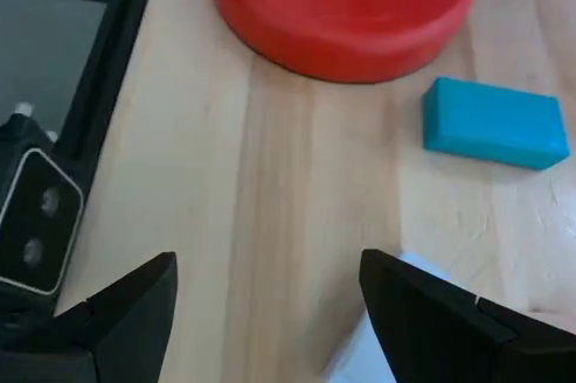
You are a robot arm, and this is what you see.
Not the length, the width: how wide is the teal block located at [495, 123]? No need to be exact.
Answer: 4 cm
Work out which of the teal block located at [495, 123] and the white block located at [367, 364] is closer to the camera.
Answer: the white block
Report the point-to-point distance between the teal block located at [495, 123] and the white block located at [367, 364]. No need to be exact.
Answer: 13 cm
